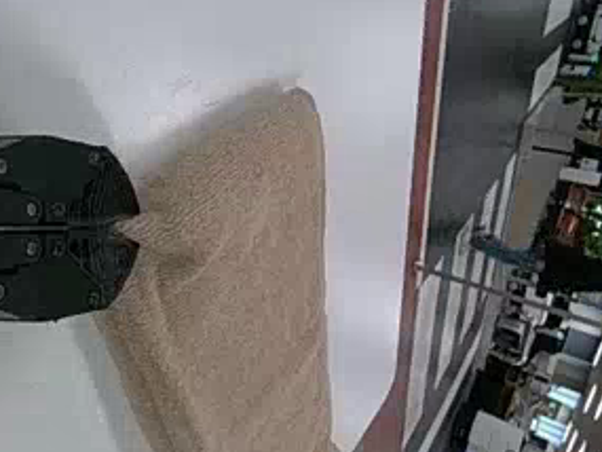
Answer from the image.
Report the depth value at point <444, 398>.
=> Point <444, 398> sits about 628.9 cm away.
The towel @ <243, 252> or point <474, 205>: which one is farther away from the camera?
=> I think point <474, 205>.
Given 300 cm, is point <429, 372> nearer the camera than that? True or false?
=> False.
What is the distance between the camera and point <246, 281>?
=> About 28.2 cm.
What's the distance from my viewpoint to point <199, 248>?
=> 23.5 cm, roughly.
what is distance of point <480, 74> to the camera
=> Maybe 385.8 cm.
